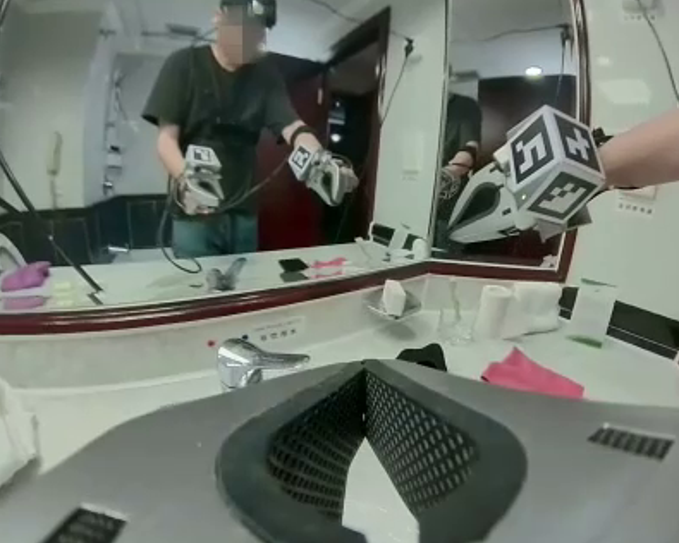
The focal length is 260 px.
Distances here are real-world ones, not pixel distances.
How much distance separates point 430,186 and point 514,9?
0.71 m

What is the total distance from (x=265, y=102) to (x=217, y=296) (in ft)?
2.37

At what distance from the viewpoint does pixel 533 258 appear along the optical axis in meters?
0.56

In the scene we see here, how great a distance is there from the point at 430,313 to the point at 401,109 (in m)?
0.84

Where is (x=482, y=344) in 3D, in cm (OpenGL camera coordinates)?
(29.7, -16.3, -50.3)

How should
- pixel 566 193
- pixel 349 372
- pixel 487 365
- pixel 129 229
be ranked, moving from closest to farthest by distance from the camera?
pixel 349 372 → pixel 566 193 → pixel 487 365 → pixel 129 229

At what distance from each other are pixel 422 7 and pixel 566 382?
1.32 metres

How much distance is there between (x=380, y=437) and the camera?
10.2 cm

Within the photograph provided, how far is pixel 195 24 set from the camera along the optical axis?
3.889 feet

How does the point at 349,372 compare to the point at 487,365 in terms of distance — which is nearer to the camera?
the point at 349,372

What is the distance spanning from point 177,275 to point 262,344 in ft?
1.59

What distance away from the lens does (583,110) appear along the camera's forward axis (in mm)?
394

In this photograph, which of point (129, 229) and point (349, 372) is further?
point (129, 229)

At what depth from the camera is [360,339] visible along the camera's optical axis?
0.53 m

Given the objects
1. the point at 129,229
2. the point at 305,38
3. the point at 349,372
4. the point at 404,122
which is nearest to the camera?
the point at 349,372

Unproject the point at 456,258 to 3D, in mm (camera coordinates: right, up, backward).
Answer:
(280, 26, -587)

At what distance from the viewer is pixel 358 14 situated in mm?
1007

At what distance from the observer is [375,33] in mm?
946

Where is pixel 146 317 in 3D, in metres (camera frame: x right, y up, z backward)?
(-0.270, -0.072, -0.327)

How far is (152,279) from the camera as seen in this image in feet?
2.28

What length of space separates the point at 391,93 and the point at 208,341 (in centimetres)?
114.2

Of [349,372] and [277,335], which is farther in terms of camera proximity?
[277,335]

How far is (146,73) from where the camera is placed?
140.9 cm
